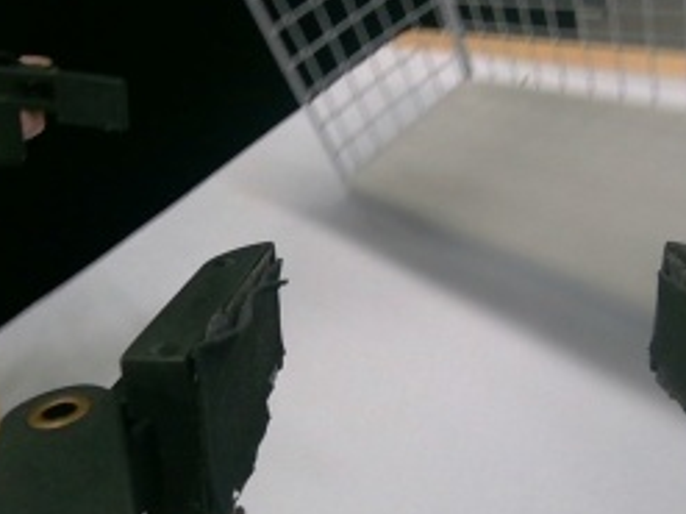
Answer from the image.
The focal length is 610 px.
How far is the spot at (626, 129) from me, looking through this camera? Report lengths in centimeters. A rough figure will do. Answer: 38 cm
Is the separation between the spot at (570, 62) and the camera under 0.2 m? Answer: no
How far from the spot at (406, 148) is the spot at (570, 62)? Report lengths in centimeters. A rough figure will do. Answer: 15 cm
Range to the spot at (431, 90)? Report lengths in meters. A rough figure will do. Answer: 0.54 m
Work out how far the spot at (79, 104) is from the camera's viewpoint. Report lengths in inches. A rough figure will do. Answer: 12 in
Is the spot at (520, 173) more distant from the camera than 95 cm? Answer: no
